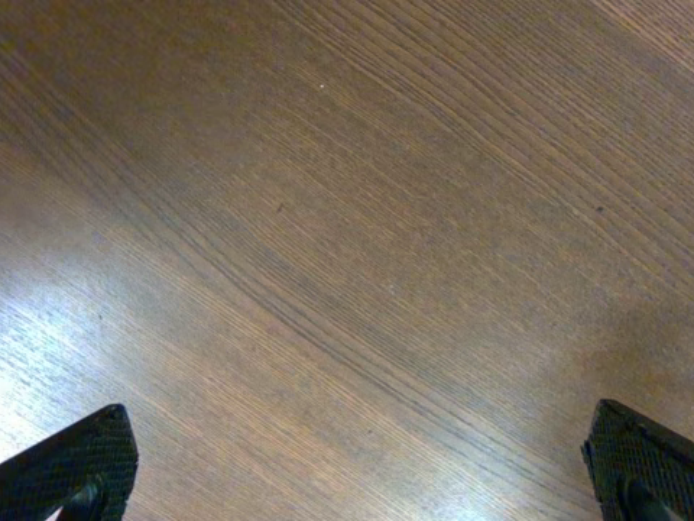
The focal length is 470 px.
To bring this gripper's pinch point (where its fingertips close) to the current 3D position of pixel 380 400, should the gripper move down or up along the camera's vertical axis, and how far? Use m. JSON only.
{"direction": "down", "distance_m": 0.061}

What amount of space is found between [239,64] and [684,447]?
0.298 metres

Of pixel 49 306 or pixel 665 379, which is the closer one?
pixel 665 379

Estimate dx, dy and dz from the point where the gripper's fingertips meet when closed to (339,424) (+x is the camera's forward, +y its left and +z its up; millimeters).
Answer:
(230, 8, -80)

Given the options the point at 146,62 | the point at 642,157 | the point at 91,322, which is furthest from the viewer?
the point at 91,322

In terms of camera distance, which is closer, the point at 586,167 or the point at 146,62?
the point at 586,167

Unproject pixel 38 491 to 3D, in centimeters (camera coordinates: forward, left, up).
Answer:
(7.0, 4.5, -3.4)

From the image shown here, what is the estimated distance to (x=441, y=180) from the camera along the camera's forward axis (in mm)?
290

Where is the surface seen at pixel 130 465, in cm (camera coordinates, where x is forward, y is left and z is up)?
(9.6, 4.4, -4.2)

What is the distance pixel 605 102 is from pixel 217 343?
11.47 inches

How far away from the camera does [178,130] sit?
308 millimetres

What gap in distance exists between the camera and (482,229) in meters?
0.292

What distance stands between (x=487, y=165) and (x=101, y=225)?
0.848 ft

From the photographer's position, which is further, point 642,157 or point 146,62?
point 146,62

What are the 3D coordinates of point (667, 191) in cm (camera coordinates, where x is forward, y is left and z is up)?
(27.4, -19.4, 4.2)

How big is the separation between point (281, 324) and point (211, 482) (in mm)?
134

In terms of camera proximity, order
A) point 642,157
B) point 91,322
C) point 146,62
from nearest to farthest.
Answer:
point 642,157, point 146,62, point 91,322

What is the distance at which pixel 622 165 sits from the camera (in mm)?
275

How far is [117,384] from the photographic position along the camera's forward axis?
0.343m

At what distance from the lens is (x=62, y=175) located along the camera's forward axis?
32.3 cm

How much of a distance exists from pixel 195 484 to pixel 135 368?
0.317 feet

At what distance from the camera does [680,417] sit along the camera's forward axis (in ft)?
0.963

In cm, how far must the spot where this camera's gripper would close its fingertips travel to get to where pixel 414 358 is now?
22.2

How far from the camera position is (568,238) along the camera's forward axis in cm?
28.6

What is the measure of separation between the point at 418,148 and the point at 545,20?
103 millimetres

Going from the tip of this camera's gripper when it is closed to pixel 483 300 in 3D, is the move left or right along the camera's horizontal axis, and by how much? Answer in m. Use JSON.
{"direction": "right", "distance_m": 0.085}

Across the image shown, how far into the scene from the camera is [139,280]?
1.075 feet
